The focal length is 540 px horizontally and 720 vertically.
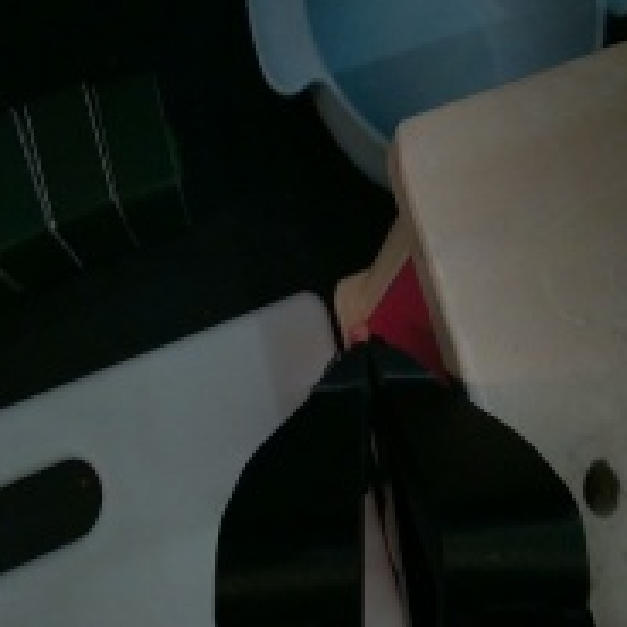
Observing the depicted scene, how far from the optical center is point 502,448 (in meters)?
0.085

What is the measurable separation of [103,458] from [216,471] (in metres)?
0.047

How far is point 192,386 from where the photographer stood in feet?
0.786

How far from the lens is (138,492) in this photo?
0.228 meters

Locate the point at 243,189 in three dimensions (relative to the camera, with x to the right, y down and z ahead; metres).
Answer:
(-0.034, -0.045, 0.260)

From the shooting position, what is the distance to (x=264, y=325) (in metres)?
0.250

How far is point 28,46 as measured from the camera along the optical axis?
256 millimetres

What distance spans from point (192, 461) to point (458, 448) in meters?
0.169

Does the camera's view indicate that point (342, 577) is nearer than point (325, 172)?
Yes

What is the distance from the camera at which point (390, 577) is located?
0.236 metres

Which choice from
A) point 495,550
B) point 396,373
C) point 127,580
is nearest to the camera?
point 495,550

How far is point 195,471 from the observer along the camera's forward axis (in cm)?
23.4

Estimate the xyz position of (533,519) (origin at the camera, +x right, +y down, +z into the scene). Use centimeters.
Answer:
(3.0, 2.1, 7.1)

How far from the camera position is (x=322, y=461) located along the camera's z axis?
8.7 centimetres

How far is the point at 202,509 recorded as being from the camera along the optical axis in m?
0.231

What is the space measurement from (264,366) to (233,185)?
0.067m

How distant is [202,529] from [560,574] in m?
0.185

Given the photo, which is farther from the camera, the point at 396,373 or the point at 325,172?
the point at 325,172

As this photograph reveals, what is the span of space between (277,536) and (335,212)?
0.202 m

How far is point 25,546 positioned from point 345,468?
0.188 meters

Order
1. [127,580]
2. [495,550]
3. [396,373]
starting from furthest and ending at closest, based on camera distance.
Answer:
[127,580], [396,373], [495,550]

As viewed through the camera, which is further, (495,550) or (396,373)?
(396,373)

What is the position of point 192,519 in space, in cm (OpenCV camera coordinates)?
(-5.1, 6.6, 23.0)
